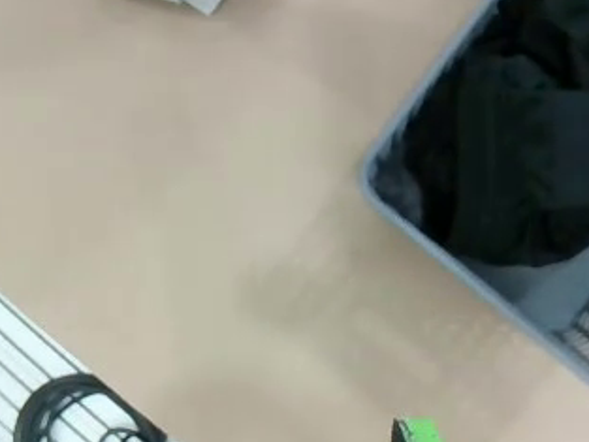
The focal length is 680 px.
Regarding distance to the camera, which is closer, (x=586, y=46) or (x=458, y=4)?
(x=586, y=46)

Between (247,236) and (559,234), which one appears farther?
(247,236)

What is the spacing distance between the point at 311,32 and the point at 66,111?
8.45 inches

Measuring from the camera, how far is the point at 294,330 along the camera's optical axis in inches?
21.44

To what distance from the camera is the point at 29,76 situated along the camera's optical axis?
0.557 meters

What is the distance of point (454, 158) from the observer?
42.9cm

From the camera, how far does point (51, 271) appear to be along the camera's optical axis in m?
0.559

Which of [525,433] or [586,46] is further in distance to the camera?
[525,433]

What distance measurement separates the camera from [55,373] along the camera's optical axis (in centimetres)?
71.2

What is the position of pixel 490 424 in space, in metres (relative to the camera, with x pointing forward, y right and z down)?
(0.534, 0.164, 0.164)

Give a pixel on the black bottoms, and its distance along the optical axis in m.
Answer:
[550,147], 0.385 m

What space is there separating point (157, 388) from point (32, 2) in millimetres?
355

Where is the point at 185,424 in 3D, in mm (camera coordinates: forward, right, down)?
(553, -90, 170)

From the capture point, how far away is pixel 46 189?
0.558m

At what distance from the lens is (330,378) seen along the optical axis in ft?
1.782

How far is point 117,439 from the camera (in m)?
0.693

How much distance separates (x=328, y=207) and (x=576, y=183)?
20.7 centimetres

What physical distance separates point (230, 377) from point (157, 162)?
0.186m
